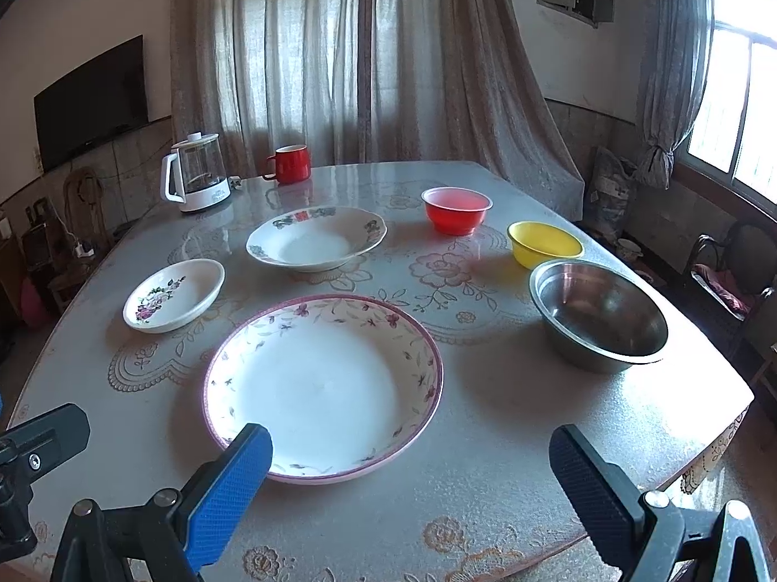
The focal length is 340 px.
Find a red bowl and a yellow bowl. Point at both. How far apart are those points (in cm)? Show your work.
Red bowl: at (455, 210), depth ≈ 48.3 cm
Yellow bowl: at (560, 242), depth ≈ 48.0 cm
Difference across the image ≈ 17.1 cm
Depth difference = 48.3 - 48.0 = 0.3 cm
Straight-line distance = √(difference across the image² + depth difference²) = √(17.1² + 0.3²) = 17.1 cm
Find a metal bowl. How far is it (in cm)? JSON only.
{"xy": [606, 325], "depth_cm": 35.5}
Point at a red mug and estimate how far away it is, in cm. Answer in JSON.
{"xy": [293, 160], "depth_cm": 71.6}
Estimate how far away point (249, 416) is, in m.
0.25
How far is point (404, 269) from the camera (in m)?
0.45
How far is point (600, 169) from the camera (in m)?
2.20
